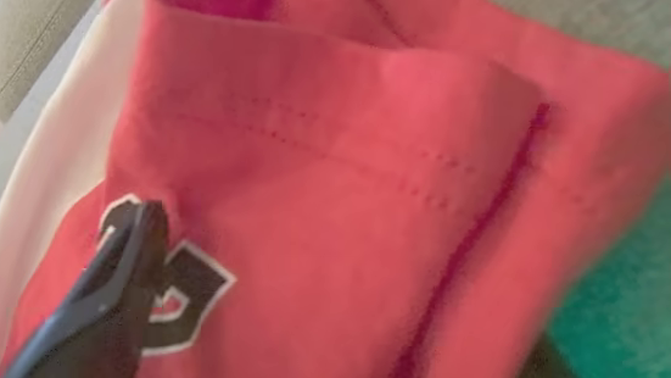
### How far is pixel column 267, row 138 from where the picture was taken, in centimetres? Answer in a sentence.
The depth of pixel column 267, row 138 is 9.2 centimetres.

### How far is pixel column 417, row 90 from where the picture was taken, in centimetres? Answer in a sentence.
The depth of pixel column 417, row 90 is 8.0 centimetres.

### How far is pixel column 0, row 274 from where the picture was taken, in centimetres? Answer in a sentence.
The depth of pixel column 0, row 274 is 15.5 centimetres.

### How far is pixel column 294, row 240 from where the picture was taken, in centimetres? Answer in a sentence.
The depth of pixel column 294, row 240 is 8.7 centimetres.

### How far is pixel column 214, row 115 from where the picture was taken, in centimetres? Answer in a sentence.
The depth of pixel column 214, row 115 is 9.3 centimetres.

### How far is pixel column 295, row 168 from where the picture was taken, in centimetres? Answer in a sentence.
The depth of pixel column 295, row 168 is 8.9 centimetres.

